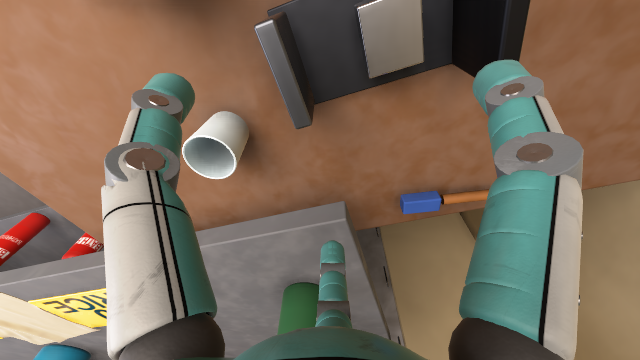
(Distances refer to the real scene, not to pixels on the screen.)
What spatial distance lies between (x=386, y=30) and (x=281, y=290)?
1.301ft

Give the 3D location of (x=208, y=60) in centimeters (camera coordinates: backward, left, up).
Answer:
(-25.9, 12.0, 12.9)

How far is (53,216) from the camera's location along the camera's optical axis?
41.81 inches

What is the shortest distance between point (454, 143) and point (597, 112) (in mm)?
159

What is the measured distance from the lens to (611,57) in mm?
249

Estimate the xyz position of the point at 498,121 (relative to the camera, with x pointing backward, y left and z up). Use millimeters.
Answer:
(-79, -59, 19)

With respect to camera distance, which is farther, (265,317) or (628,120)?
(265,317)

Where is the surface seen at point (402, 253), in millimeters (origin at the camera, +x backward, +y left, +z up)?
(-1362, -467, -416)

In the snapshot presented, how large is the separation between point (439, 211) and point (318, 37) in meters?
0.318

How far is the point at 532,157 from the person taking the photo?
62 mm

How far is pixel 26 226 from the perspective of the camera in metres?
0.997

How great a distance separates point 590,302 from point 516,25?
846 millimetres

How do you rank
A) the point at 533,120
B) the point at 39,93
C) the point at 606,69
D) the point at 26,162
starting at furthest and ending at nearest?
the point at 26,162, the point at 39,93, the point at 606,69, the point at 533,120

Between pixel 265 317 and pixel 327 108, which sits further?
pixel 265 317

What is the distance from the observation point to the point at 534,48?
0.245m

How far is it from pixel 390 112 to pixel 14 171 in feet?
1.816

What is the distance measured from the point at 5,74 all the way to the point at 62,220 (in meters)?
1.173

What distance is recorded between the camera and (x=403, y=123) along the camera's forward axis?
0.299 meters

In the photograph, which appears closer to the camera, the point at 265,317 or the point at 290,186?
the point at 290,186

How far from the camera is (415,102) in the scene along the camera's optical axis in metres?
0.282

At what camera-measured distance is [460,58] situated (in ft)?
0.745

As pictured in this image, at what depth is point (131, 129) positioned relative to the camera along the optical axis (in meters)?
0.076

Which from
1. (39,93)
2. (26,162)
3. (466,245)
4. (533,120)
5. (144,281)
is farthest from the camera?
(466,245)
